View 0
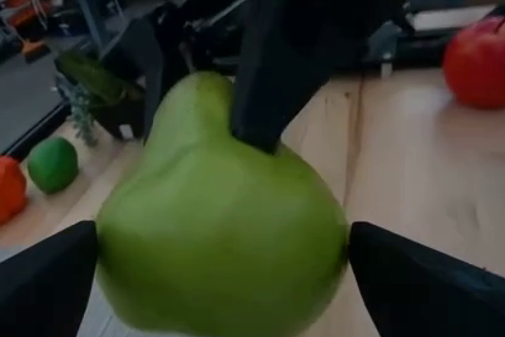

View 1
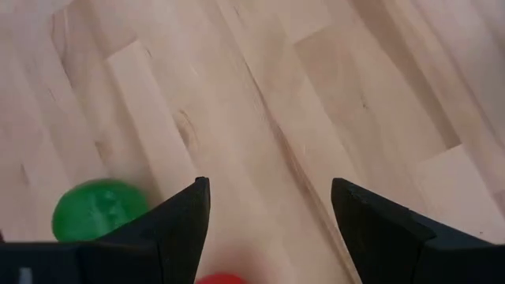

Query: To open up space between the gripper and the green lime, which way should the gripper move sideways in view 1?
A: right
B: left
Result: A: right
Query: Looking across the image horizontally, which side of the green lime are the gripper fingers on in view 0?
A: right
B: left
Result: A: right
